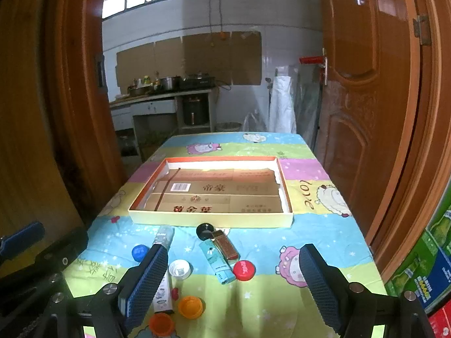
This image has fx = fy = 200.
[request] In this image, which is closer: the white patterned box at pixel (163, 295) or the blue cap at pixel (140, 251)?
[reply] the white patterned box
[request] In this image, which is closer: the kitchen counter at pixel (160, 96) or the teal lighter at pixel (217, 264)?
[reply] the teal lighter
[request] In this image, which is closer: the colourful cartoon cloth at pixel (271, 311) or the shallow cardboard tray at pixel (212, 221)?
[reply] the colourful cartoon cloth
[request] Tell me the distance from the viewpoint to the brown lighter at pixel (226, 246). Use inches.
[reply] 11.4 in
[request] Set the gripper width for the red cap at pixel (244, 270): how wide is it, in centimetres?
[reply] 3.1 cm
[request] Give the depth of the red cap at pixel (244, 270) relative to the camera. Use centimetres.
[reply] 25.9 cm
